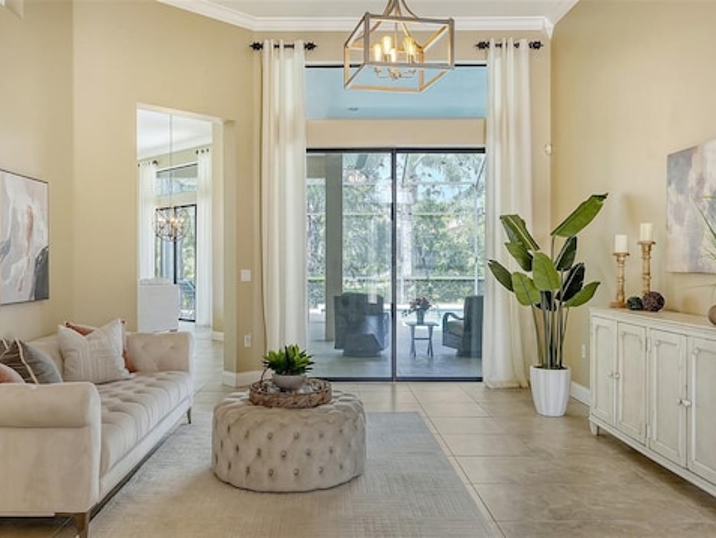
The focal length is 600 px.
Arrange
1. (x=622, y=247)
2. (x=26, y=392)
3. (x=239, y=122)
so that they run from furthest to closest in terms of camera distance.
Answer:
(x=239, y=122) → (x=622, y=247) → (x=26, y=392)

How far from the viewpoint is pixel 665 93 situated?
463 cm

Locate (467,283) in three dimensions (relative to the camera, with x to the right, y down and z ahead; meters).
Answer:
(1.26, 0.16, 7.02)

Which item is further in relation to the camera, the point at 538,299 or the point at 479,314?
the point at 479,314

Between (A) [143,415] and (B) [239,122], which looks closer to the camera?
(A) [143,415]

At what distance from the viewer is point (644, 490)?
149 inches

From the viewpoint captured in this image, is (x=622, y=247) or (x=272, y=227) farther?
(x=272, y=227)

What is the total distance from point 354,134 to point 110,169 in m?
2.68

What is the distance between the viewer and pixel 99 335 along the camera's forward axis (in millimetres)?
4472

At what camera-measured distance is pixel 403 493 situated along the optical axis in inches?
142

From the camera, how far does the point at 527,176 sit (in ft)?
21.7

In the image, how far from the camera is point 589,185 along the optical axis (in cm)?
591

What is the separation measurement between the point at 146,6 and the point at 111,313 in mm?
2992

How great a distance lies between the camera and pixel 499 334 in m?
6.62

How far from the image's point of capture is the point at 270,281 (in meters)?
6.55

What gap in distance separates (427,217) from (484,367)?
181 cm

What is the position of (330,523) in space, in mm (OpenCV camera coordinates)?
(-145, 1345, 3180)

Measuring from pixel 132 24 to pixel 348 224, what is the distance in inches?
120

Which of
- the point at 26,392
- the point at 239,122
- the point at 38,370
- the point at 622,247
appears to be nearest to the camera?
the point at 26,392

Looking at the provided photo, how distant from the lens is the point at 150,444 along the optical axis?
3.93 metres

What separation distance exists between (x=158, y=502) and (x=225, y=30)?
490 cm

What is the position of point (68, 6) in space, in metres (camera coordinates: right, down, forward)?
(-2.53, -2.28, 5.13)

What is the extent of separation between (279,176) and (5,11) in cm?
303
